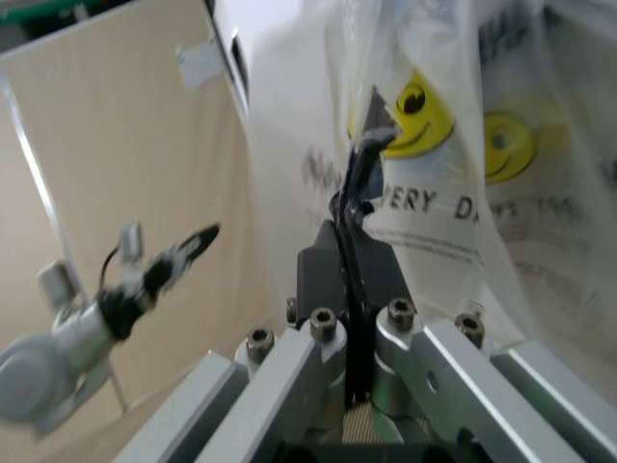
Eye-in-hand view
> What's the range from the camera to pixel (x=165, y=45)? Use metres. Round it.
2.30m
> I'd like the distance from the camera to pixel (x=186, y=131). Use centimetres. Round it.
231cm
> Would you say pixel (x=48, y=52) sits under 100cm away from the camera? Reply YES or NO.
NO
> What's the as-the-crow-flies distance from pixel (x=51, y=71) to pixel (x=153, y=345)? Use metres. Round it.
1.56m
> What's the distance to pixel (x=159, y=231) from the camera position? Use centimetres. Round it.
223cm
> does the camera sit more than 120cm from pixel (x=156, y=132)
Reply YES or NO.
YES
